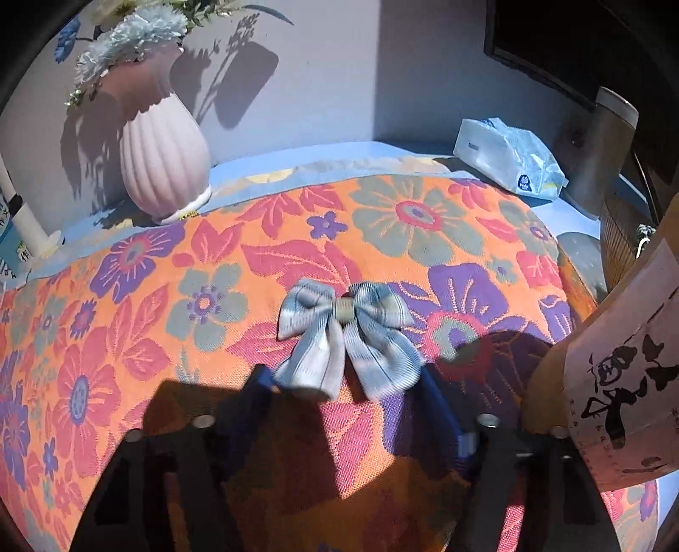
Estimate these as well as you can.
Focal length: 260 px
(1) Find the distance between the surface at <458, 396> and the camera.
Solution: 8 cm
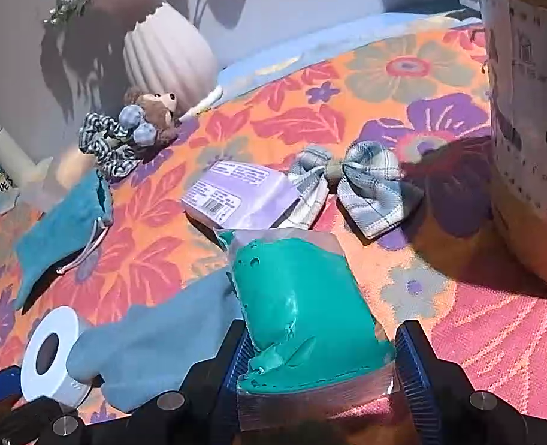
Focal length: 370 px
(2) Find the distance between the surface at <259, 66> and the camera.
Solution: 40 cm
